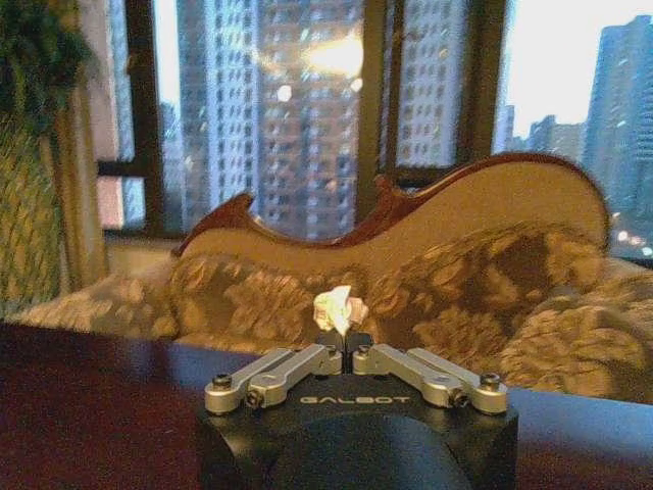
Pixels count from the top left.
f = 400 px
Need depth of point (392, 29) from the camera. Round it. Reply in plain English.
The depth of point (392, 29) is 176 cm.
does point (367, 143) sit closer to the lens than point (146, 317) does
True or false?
False.
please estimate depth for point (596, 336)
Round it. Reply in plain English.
As far as I can tell, point (596, 336) is 77 cm from the camera.
